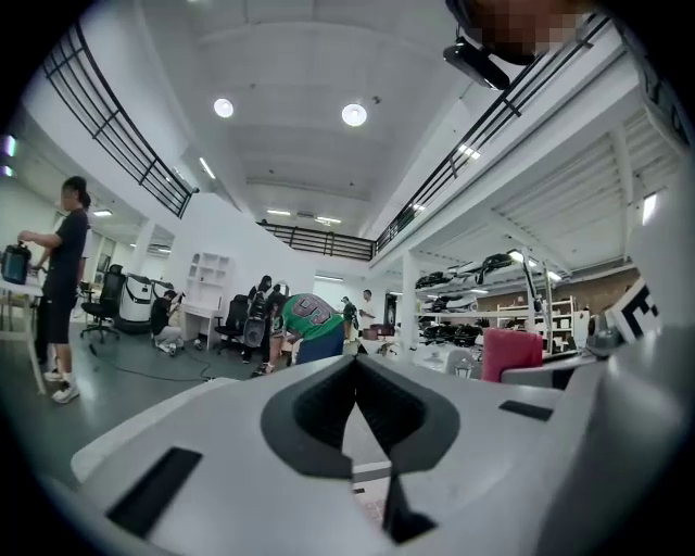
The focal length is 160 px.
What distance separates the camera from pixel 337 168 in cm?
494.2

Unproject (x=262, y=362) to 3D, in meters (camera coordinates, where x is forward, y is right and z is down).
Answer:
(2.548, -1.604, 1.559)

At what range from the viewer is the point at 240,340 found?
110.65 inches

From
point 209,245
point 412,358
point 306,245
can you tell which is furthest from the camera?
point 306,245

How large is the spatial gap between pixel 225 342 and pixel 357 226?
617.2 cm

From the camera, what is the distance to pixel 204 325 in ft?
8.64

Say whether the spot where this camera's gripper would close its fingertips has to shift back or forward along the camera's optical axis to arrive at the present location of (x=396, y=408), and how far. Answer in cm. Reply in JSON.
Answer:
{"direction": "back", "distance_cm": 4.4}

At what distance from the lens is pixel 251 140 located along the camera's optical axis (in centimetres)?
366.5

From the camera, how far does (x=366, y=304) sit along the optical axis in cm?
365.3

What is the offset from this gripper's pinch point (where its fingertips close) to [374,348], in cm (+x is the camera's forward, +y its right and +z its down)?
(203.3, 31.3, 94.3)

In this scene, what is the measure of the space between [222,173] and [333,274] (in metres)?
5.24

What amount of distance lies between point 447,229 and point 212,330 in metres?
4.56

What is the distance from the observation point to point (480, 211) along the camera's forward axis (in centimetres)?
166.0

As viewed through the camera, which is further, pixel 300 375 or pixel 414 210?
pixel 414 210

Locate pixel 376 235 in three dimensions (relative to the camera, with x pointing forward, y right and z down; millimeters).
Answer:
(6304, 1001, -1631)

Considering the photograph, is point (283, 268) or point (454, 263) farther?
point (454, 263)

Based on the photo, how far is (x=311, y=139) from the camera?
3873 millimetres

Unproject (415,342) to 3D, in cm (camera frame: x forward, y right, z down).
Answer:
(266.9, 114.0, 117.8)

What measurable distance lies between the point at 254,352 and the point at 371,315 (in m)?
2.60

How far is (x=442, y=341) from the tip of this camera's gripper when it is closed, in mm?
2523

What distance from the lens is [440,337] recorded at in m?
2.18

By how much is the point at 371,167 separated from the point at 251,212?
5079 mm

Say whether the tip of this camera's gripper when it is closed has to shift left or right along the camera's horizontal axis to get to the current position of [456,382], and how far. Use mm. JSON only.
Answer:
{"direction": "right", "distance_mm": 43}

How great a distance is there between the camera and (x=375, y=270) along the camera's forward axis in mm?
5219

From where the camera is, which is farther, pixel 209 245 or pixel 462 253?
pixel 462 253

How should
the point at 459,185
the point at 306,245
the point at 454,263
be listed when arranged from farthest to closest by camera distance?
the point at 306,245, the point at 454,263, the point at 459,185

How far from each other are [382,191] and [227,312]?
571.7 cm
